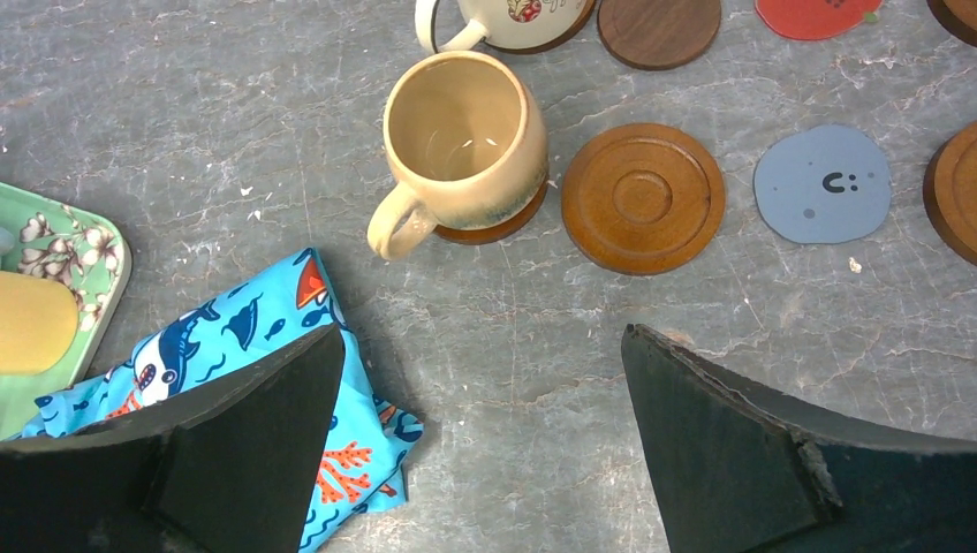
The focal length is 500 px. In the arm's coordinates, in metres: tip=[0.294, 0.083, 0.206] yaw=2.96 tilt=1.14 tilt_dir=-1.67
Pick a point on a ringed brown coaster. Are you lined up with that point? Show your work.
Ringed brown coaster: pixel (951, 172)
Going straight down, the gripper lands at: (534, 372)
Gap right in the picture ≈ 0.266 m
Gap up in the picture ≈ 0.121 m
Picture right, in the arm's axes = (cos(yaw), sin(yaw)) = (cos(2.96), sin(2.96)) = (-0.984, 0.181)
Picture up, in the arm's axes = (-sin(yaw), cos(yaw)) = (-0.181, -0.984)
Move = gap right × picture right + gap up × picture up = 0.266 × (-0.984, 0.181) + 0.121 × (-0.181, -0.984) = (-0.284, -0.071) m
Target = tip + move = (0.294, 0.083) + (-0.284, -0.071) = (0.010, 0.012) m
Length of the move = √((-0.284)² + (-0.071)²) = 0.293 m
Lined up (within 0.02 m)? 0.293 ≥ 0.02, so no
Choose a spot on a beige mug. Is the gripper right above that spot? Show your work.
Beige mug: pixel (462, 118)
Going straight down, the gripper lands at: (534, 372)
Gap right in the picture ≈ -0.041 m
Gap up in the picture ≈ 0.165 m
Picture right, in the arm's axes = (cos(yaw), sin(yaw)) = (cos(2.96), sin(2.96)) = (-0.984, 0.181)
Picture up, in the arm's axes = (-sin(yaw), cos(yaw)) = (-0.181, -0.984)
Move = gap right × picture right + gap up × picture up = -0.041 × (-0.984, 0.181) + 0.165 × (-0.181, -0.984) = (0.010, -0.170) m
Target = tip + move = (0.294, 0.083) + (0.010, -0.170) = (0.304, -0.087) m
Length of the move = √(0.010² + (-0.170)²) = 0.170 m
Lined up (within 0.02 m)? 0.170 ≥ 0.02, so no
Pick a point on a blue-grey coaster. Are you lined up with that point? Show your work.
Blue-grey coaster: pixel (823, 177)
Going straight down, the gripper lands at: (534, 372)
Gap right in the picture ≈ 0.197 m
Gap up in the picture ≈ 0.127 m
Picture right, in the arm's axes = (cos(yaw), sin(yaw)) = (cos(2.96), sin(2.96)) = (-0.984, 0.181)
Picture up, in the arm's axes = (-sin(yaw), cos(yaw)) = (-0.181, -0.984)
Move = gap right × picture right + gap up × picture up = 0.197 × (-0.984, 0.181) + 0.127 × (-0.181, -0.984) = (-0.217, -0.089) m
Target = tip + move = (0.294, 0.083) + (-0.217, -0.089) = (0.077, -0.006) m
Length of the move = √((-0.217)² + (-0.089)²) = 0.235 m
Lined up (within 0.02 m)? 0.235 ≥ 0.02, so no
